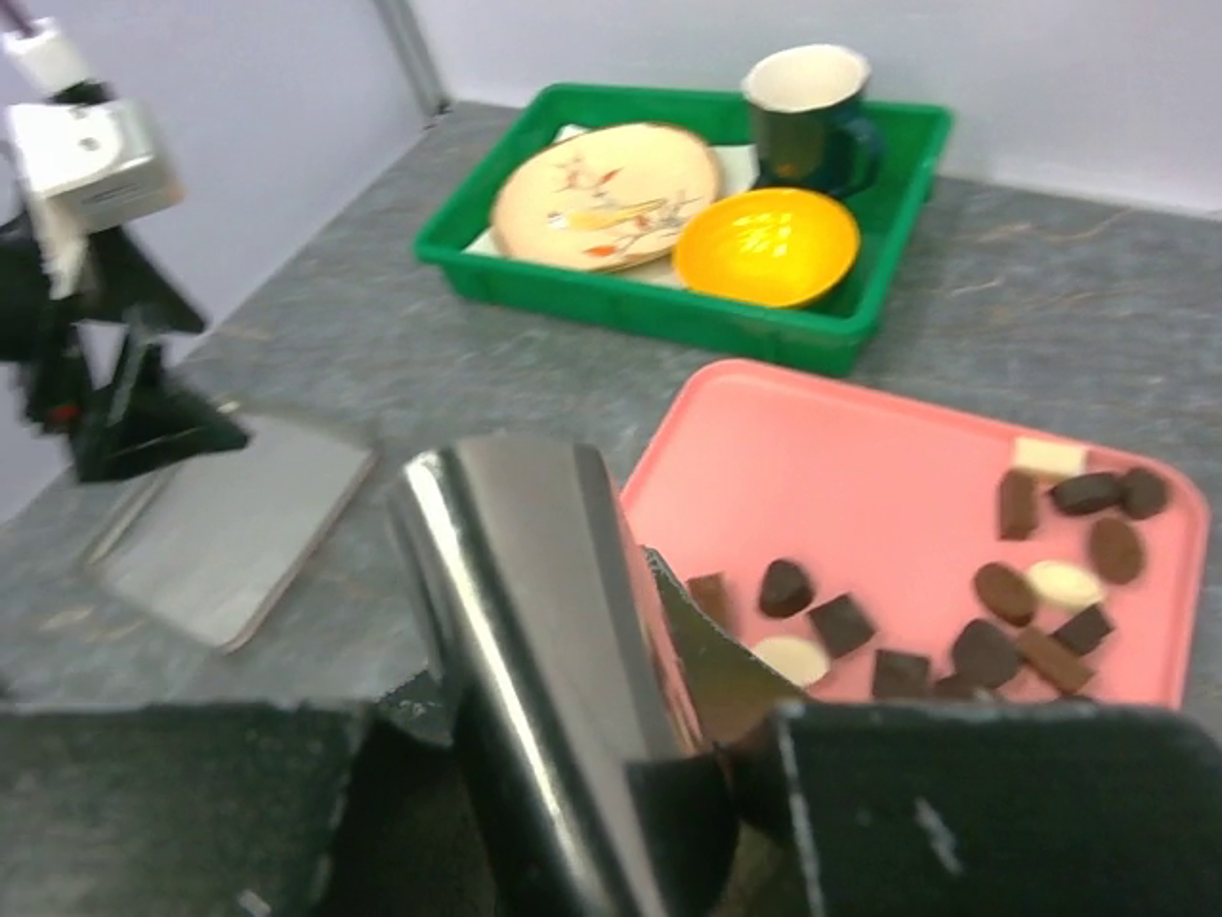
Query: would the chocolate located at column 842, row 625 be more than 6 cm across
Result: No.
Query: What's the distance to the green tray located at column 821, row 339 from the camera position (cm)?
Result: That's 46.7 cm.
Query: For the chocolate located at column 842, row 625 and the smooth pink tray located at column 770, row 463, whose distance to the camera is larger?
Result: The smooth pink tray sits farther back.
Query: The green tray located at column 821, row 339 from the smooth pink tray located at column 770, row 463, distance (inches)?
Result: Straight line: 3.3 in.
